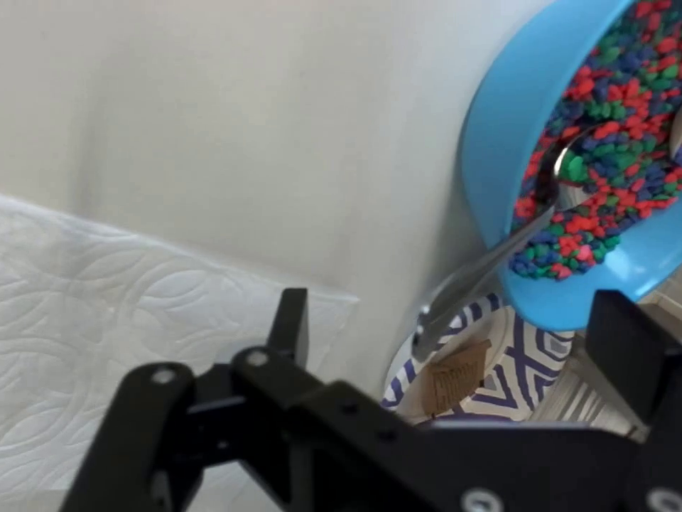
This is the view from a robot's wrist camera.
Q1. What distance separates the bright blue bowl seen at (494, 134) from the camera?
A1. Roughly 204 mm.

Q2. How far is pixel (93, 425) from where the picture was taken?
A2. Roughly 232 mm.

Q3. The metal spoon seen at (509, 245) is how far from the camera?
A3. Roughly 210 mm.

Q4. How far does the camera sit from pixel (242, 127)?
A4. Roughly 194 mm.

